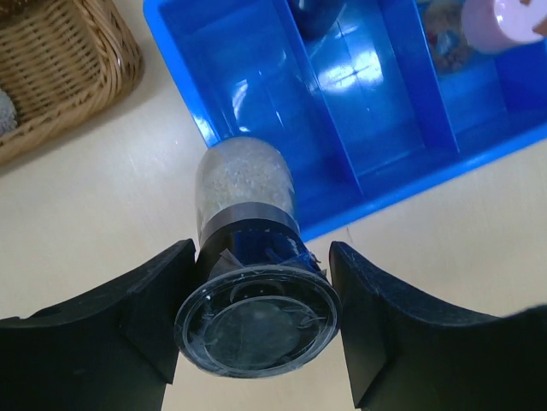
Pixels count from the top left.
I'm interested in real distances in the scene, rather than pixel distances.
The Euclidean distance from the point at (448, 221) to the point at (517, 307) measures 0.139m.
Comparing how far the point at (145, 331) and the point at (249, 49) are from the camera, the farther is the point at (249, 49).
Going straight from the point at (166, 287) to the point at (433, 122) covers 0.259m.
